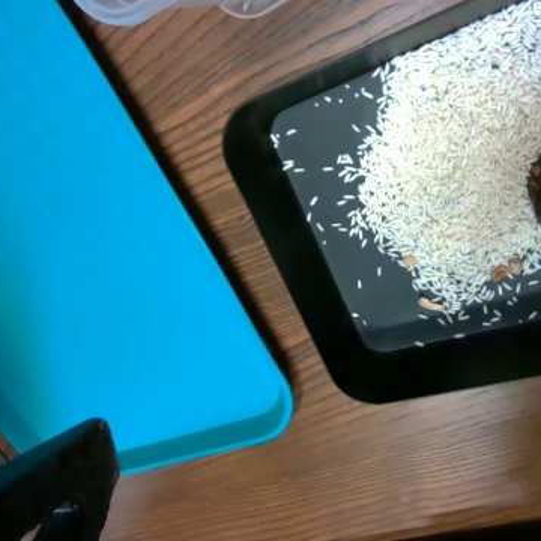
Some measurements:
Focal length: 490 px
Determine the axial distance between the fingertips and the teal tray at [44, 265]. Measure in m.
About 0.261 m.
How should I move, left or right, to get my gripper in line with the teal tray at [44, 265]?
Left, no doubt.
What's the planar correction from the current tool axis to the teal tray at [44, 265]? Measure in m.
Shift 0.230 m left and 0.079 m down.
